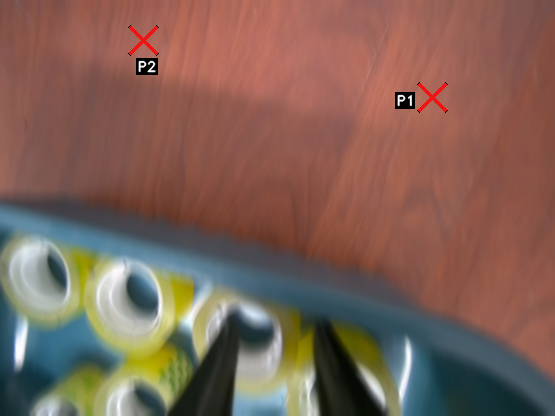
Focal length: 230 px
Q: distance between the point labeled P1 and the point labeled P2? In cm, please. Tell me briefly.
14.1 cm or so.
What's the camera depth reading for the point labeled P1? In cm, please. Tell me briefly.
Around 10.2 cm.
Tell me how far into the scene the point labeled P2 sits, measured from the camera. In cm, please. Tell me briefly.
Roughly 11.7 cm from the viewpoint.
